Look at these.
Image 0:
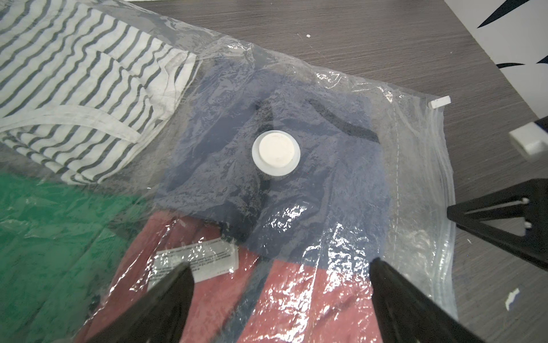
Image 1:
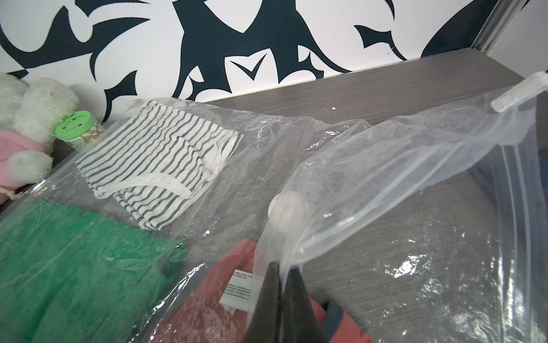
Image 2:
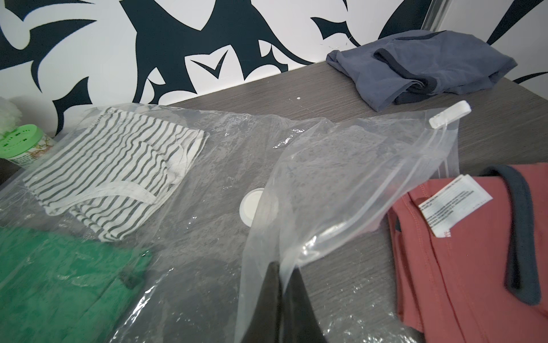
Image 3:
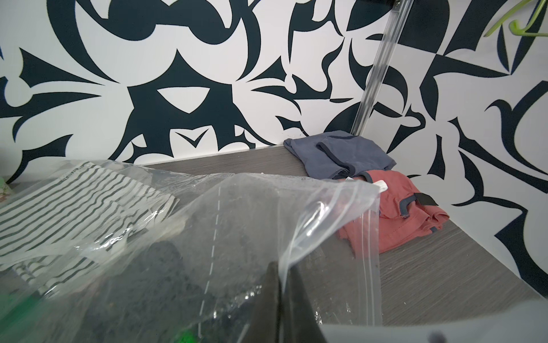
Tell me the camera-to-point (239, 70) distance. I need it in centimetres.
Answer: 50.4 centimetres
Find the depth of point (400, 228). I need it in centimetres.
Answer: 42.1 centimetres
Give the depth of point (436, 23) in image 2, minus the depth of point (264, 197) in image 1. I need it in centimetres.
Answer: 26.1 centimetres
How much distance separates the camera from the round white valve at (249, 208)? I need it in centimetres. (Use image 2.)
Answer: 26.3 centimetres
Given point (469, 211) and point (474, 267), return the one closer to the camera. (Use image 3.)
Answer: point (474, 267)
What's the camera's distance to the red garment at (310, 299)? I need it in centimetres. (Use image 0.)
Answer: 18.4 centimetres
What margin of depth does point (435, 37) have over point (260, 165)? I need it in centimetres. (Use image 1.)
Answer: 16.5 centimetres
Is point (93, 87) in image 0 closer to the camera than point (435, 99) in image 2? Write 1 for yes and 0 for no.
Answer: 1
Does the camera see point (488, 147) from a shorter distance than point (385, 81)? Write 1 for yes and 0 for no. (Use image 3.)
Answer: 1
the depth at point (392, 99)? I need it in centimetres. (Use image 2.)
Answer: 35.6 centimetres
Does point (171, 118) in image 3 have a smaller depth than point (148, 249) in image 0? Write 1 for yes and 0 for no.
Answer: 0
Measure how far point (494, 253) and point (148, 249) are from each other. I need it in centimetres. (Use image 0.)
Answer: 42.5 centimetres
